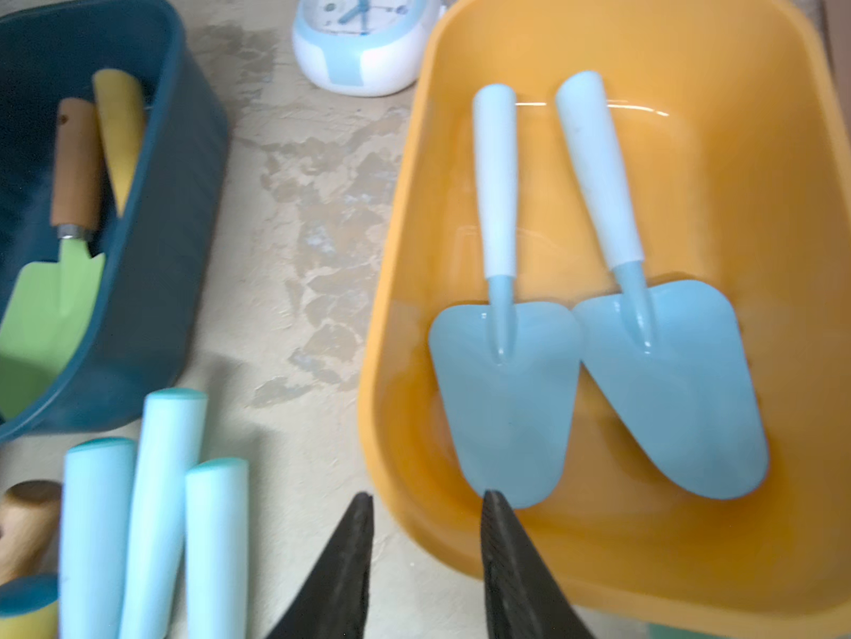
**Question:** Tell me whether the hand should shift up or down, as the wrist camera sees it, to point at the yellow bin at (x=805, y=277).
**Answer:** Up

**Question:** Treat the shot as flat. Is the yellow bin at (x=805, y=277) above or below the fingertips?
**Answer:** Above

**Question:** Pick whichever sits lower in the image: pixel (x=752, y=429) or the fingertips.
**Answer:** The fingertips

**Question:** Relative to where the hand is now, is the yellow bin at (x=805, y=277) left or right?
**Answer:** Right

